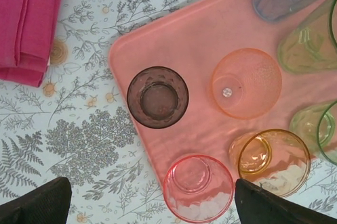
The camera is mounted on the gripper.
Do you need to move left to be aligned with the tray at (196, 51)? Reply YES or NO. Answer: NO.
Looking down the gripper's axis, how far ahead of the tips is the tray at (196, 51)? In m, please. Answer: ~0.273 metres.
